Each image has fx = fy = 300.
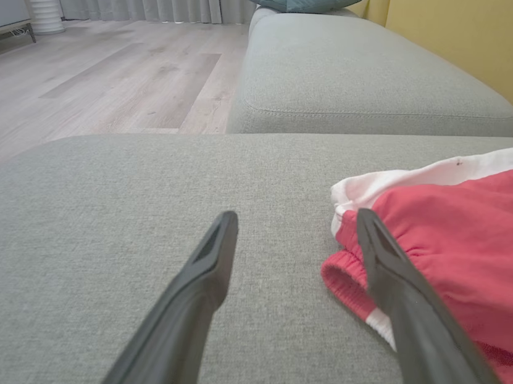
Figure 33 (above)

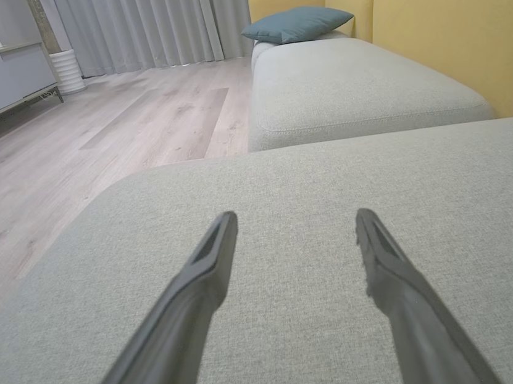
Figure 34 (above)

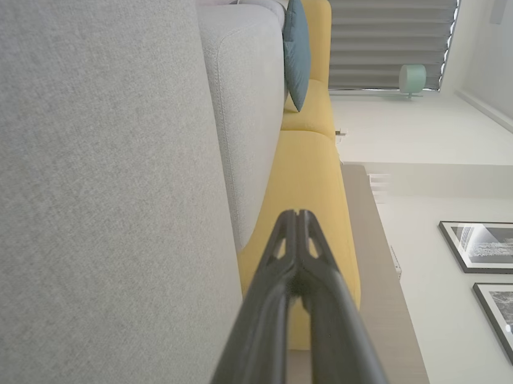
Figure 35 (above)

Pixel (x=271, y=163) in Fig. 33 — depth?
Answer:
0.28 meters
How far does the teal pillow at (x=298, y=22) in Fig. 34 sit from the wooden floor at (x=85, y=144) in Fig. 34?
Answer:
1.33 meters
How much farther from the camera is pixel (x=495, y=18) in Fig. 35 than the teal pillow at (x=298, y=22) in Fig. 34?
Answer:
1.19 meters
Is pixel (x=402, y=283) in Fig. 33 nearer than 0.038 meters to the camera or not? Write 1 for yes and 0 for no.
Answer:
0
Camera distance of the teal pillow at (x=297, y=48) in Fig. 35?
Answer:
1.58 meters
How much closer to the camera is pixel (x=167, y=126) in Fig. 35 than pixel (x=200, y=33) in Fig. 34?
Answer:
3.18 meters
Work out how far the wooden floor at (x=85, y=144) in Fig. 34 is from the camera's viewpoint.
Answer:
1.78 meters
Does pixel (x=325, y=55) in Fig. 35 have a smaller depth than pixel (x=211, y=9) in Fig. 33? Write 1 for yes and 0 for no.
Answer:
1
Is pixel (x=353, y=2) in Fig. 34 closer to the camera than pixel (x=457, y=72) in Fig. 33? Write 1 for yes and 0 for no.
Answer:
0
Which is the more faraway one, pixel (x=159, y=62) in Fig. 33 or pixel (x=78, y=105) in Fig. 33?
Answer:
pixel (x=159, y=62) in Fig. 33
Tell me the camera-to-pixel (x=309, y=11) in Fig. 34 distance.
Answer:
1.67 meters
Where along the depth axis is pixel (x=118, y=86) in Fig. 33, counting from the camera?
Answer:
1.61 meters
